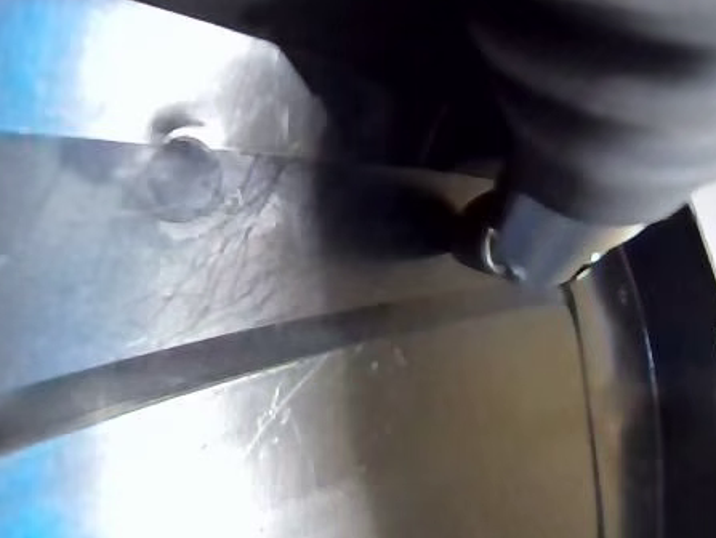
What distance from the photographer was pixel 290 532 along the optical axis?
0.074 metres

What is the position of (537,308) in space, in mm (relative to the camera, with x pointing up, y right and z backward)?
(-9, 42, -116)

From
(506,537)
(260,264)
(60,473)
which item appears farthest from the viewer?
(506,537)

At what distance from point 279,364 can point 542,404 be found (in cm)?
7.1

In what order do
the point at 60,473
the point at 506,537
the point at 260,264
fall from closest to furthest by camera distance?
1. the point at 60,473
2. the point at 260,264
3. the point at 506,537

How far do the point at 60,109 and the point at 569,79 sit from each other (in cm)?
6.6

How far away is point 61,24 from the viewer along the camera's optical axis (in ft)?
0.202

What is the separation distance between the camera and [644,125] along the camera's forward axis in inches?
2.40

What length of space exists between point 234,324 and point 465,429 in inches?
2.07

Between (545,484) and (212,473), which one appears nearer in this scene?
(212,473)

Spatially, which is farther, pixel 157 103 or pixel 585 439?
pixel 585 439

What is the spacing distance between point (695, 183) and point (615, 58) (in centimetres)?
1.9

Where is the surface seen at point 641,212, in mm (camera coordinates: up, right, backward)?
(8, 38, -65)

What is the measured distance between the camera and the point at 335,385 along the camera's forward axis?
0.265ft

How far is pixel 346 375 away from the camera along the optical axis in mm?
83

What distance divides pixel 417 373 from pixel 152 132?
0.062m

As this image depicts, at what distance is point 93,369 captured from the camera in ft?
0.197

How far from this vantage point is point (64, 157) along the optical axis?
0.062m

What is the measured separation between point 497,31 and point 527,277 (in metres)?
0.044

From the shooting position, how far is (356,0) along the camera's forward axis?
0.078 m

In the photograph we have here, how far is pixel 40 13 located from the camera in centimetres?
6.0

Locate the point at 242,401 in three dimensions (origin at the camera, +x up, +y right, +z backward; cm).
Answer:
(-1.9, -1.6, -6.9)
